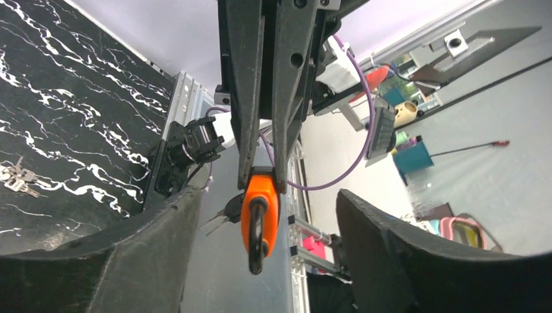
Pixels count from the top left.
[INFO] claw tip to the key at <16, 184> distance (cm): 42.8
